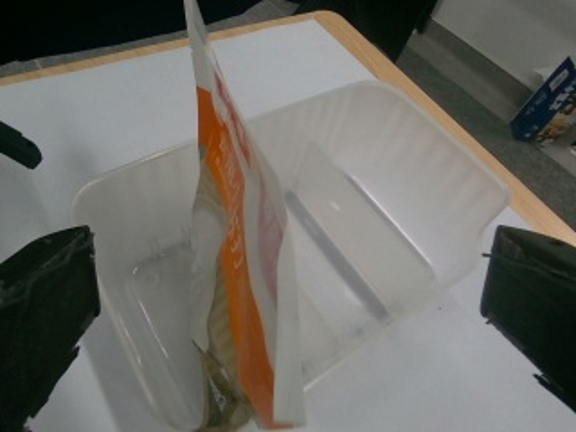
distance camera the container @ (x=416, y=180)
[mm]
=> 299 mm.
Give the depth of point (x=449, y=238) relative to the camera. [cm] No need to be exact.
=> 29 cm.
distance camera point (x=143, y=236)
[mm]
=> 257 mm.
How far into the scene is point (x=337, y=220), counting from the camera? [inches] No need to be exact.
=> 12 in.
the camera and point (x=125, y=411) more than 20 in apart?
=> No.
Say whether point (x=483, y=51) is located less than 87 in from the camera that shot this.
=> Yes.
